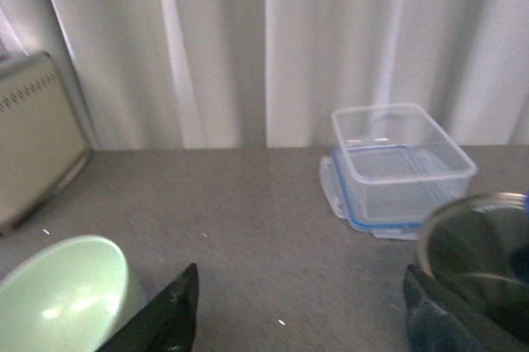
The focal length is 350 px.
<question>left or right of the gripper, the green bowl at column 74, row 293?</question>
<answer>Looks like left.</answer>
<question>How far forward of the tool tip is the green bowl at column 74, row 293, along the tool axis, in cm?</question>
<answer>Still 14.5 centimetres.</answer>
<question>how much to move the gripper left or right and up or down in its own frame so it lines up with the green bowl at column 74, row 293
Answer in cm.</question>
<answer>Move the gripper 17.8 centimetres left and 15.9 centimetres down.</answer>
